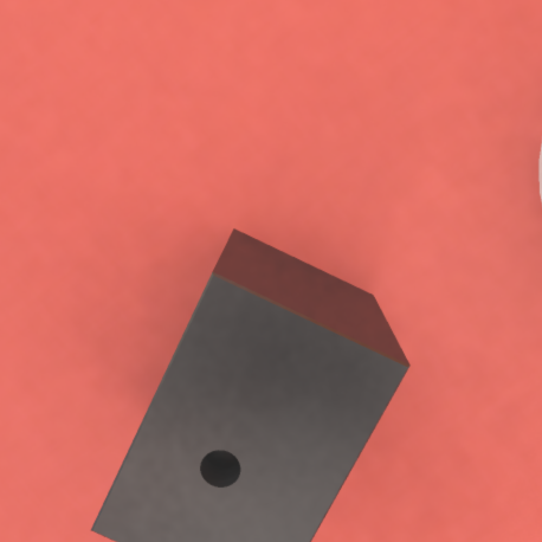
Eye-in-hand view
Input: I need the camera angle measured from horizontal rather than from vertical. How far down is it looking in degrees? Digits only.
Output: 79
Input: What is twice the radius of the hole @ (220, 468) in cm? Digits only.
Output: 0.9
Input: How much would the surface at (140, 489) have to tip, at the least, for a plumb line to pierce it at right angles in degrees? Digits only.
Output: 0
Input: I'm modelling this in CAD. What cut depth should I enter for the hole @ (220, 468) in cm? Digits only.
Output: 0.9
